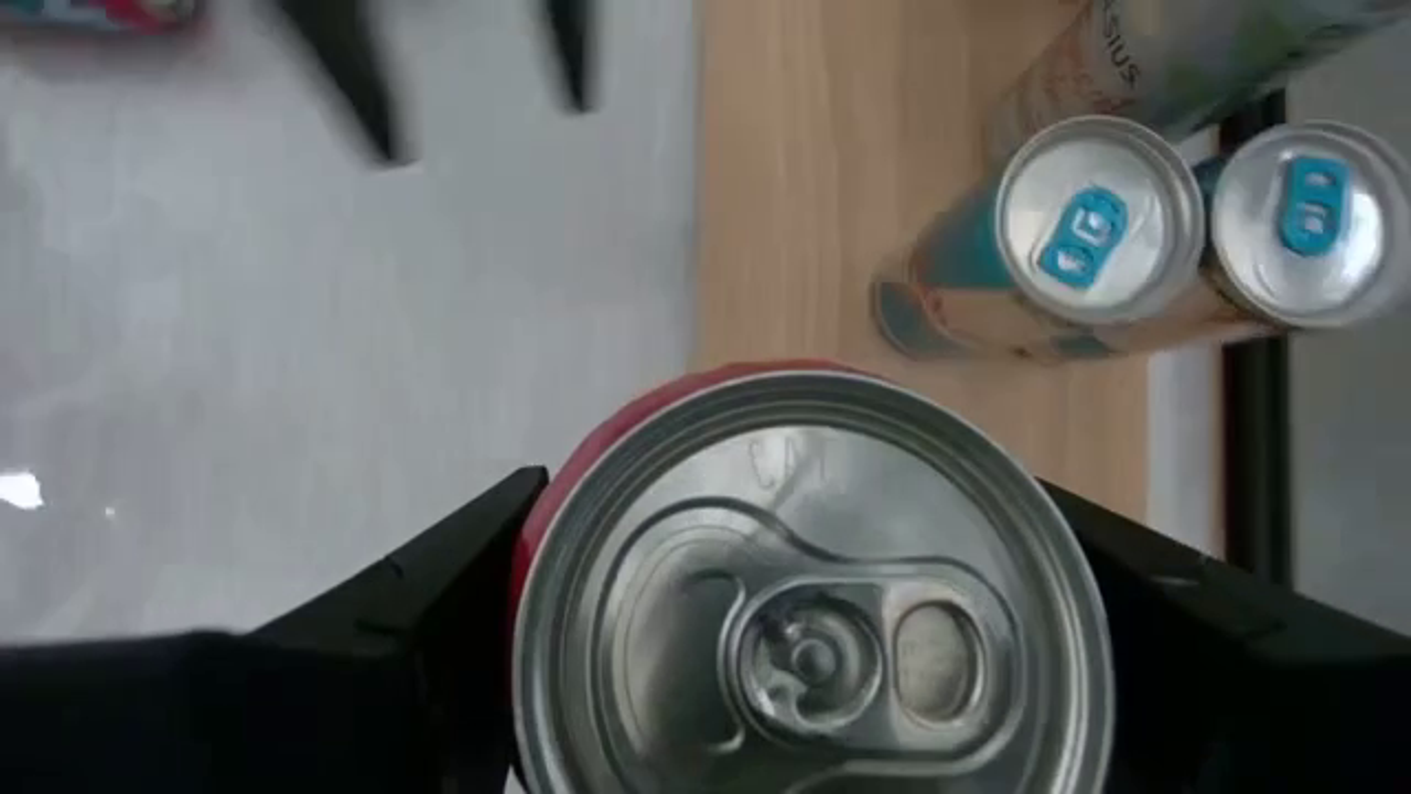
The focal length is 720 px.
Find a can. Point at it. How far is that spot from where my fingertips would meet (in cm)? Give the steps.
Where the fingertips would meet: pixel (772, 519), depth ≈ 10.9 cm
Can: pixel (810, 618), depth ≈ 7.3 cm
Ahead = object depth − fingertip depth = 7.3 − 10.9 = -3.6 cm
Right of the fingertips ≈ 0.0 cm
Down from the fingertips ≈ 0.4 cm
Straight-line distance = √(ahead² + right² + down²) = √((-3.6)² + 0.0² + 0.4²) = 3.6 cm
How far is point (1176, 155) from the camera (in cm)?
18.7
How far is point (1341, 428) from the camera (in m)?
0.353
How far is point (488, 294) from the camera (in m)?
0.363
